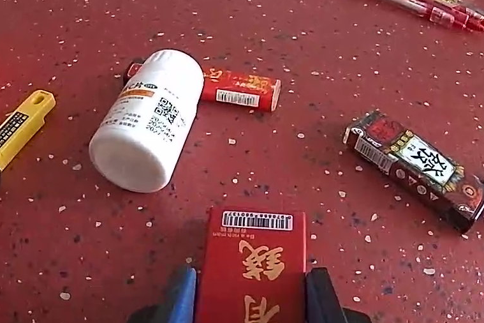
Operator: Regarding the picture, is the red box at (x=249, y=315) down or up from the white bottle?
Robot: Down.
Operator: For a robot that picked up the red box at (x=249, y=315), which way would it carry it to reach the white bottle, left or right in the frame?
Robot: Left.
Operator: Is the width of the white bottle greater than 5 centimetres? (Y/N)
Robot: N.
